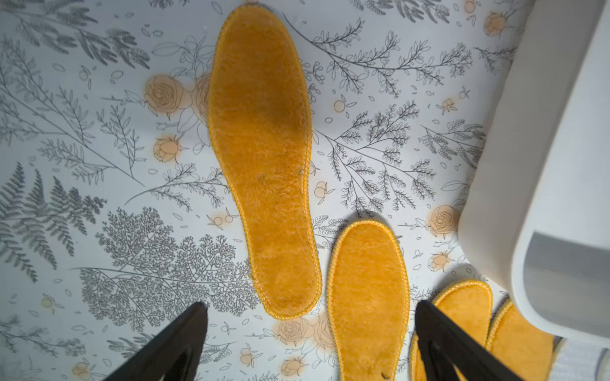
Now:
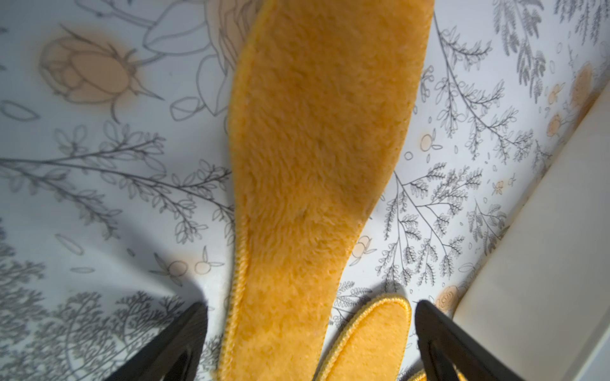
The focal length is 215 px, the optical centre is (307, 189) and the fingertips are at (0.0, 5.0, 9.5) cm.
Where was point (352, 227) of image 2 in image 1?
[295, 175]
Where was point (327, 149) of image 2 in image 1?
[261, 139]
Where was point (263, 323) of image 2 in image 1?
[264, 242]
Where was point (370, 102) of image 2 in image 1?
[275, 104]
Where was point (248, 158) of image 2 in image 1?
[223, 159]
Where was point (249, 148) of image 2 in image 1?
[222, 154]
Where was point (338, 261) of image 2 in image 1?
[297, 198]
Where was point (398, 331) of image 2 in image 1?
[383, 247]
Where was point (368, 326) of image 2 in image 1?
[349, 245]
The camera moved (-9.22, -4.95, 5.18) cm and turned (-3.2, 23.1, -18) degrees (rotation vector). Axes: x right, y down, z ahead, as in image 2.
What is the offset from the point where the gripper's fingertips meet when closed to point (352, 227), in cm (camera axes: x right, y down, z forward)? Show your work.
Same point in image 1: (295, 175)
Lens distortion: small
Without the rotation = (295, 175) rotated by (3.2, -23.1, 18) degrees = (210, 143)
Shift in x = 210 - 352 = -142 px
Pixels from centre = 210 - 307 = -97 px
Depth = (focal length * move right - pixels from centre * move ahead) / shift = (215 * (-9.22) - (-97) * 5.18) / (-142) = (-1982.3 - (-502.46)) / (-142) = -1479.84 / (-142) = 10.4 cm
Right of the camera: about 2.1 cm
Down from the camera: about 1.7 cm
From the fingertips = (right, down, depth) - fingertips = (2.1, 1.7, 10.4) - (0.0, 5.0, 9.5) = (2.1, -3.3, 0.9) cm
Between the fingers? no
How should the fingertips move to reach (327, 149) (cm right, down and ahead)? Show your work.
Same point in image 1: (261, 139)
Lens distortion: small
Without the rotation = (261, 139) rotated by (3.2, -23.1, 18) degrees = (181, 87)
Shift in x = 181 - 327 = -146 px
Pixels from centre = 181 - 307 = -126 px
Depth = (focal length * move right - pixels from centre * move ahead) / shift = (215 * (-9.22) - (-126) * 5.18) / (-146) = (-1982.3 - (-652.68)) / (-146) = -1329.62 / (-146) = 9.1 cm
Right of the camera = (x - centre x) * depth / focal length = (327 - 307) * 9.1 / 215 = 0.8 cm
Down from the camera = (y - centre y) * depth / focal length = (149 - 189) * 9.1 / 215 = -1.7 cm
From the fingertips = (right, down, depth) - fingertips = (0.8, -1.7, 9.1) - (0.0, 5.0, 9.5) = (0.8, -6.7, -0.4) cm
Between the fingers? no
